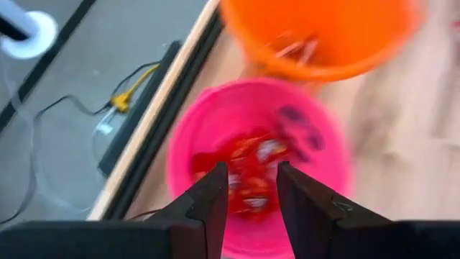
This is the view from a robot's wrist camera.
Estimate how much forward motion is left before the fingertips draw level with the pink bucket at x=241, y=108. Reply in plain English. About 134 mm.
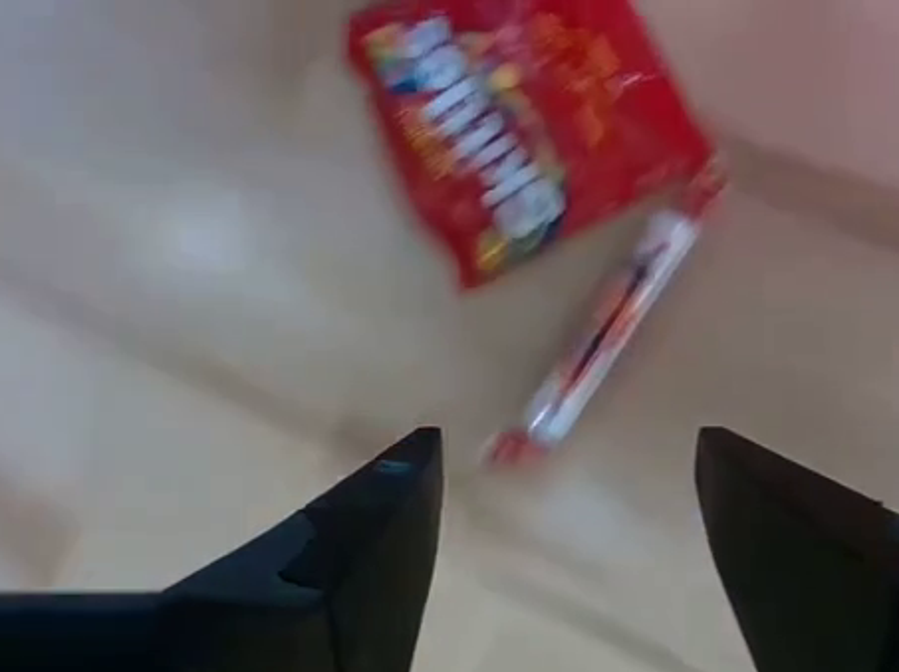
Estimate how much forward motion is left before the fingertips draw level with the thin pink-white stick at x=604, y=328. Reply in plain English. About 65 mm.
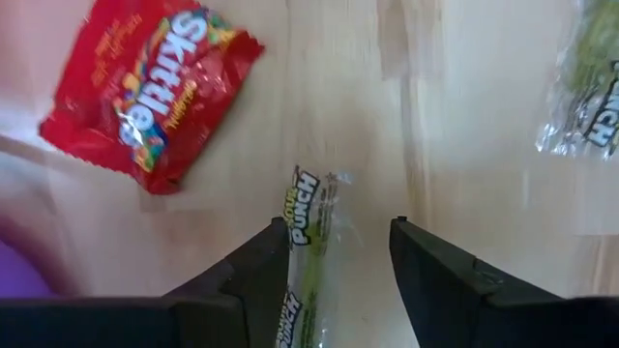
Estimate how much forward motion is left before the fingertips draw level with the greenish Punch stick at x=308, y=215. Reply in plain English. About 12 mm.
